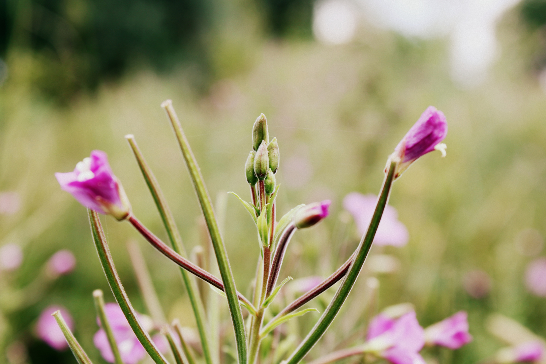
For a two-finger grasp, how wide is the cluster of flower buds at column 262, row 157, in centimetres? roughly 0.8 cm
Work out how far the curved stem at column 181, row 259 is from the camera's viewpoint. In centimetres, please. roughly 9.1 cm
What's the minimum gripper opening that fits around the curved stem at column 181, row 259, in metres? roughly 0.002 m
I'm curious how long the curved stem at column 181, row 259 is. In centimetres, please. roughly 3.6 cm
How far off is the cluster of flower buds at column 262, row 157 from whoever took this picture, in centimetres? roughly 9.0 cm
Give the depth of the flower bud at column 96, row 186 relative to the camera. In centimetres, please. roughly 8.7 cm
